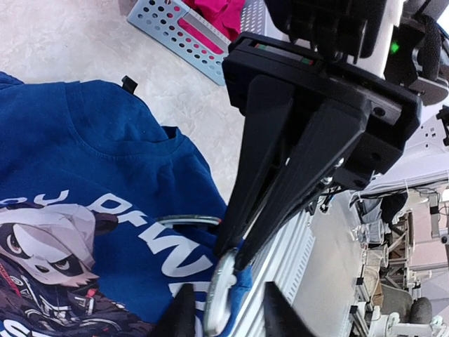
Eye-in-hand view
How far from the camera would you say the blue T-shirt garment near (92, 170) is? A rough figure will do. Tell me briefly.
It's about 0.22 m away.
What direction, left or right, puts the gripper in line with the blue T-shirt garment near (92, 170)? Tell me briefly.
Easy: left.
